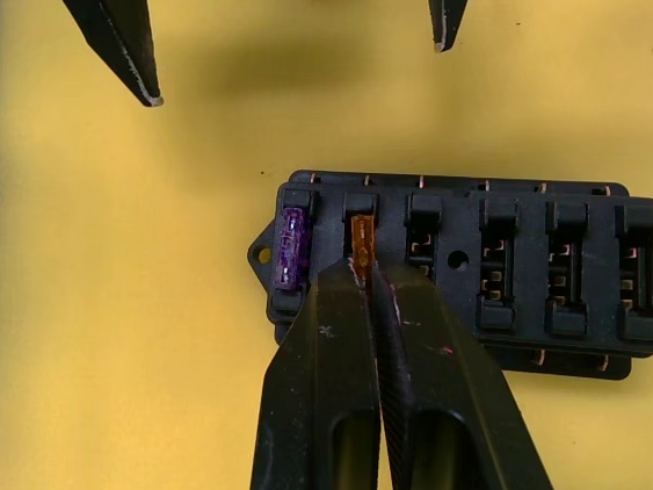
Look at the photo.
[request] Can you estimate how far point (253, 43) is from the amber fuse at (360, 239)?
Options: 78 millimetres | 154 millimetres
[reply] 78 millimetres
[request] the depth at point (33, 308)?
Options: 20 millimetres | 139 millimetres | 39 millimetres | 73 millimetres
[reply] 139 millimetres
[request] The amber fuse at (360, 239) — depth?
Options: 52 millimetres | 36 millimetres | 75 millimetres | 107 millimetres
[reply] 107 millimetres
[request] Is point (253, 43) more than 230 millimetres from where the picture was taken?
Options: Yes | No
[reply] No
[request] Distance of point (145, 409) from the lens?
Options: 132 millimetres | 288 millimetres
[reply] 132 millimetres
[request] I'd like the distance from the camera to point (186, 425).
Options: 130 millimetres | 260 millimetres | 519 millimetres
[reply] 130 millimetres
